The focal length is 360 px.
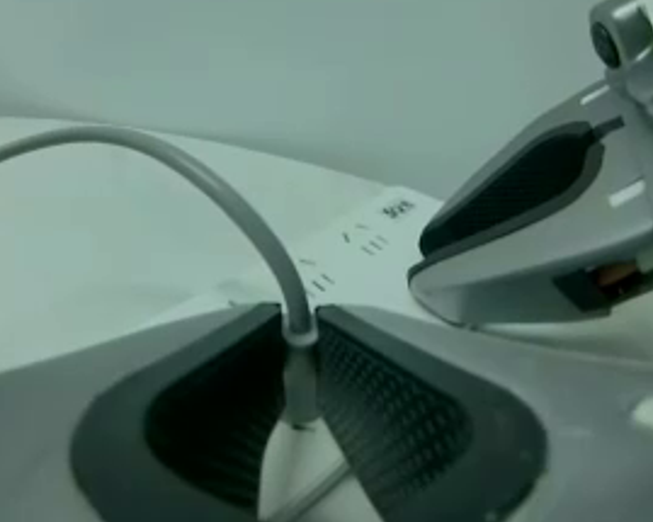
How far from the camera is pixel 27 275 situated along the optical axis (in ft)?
0.63

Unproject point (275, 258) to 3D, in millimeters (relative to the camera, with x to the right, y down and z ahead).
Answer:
(-14, 0, 106)

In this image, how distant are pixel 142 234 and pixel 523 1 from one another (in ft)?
1.10

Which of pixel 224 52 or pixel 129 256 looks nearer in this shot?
pixel 129 256

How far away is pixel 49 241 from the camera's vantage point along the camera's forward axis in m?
0.22

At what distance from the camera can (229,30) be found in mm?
275

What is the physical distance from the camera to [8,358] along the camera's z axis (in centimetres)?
15.4

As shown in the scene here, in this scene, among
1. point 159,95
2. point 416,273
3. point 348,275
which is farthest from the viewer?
point 159,95

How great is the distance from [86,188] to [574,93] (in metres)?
0.42

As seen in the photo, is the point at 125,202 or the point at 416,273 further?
the point at 125,202

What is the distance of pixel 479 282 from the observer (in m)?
0.13

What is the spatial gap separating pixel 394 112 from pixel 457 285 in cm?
21.7

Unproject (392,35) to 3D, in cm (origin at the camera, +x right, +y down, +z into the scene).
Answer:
(5.8, -17.8, 25.7)

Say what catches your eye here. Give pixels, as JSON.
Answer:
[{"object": "cord", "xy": [93, 139]}]

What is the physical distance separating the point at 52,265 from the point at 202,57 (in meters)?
0.23

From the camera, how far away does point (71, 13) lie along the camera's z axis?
0.28 meters

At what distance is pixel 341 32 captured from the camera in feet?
0.86

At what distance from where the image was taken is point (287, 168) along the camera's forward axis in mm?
319
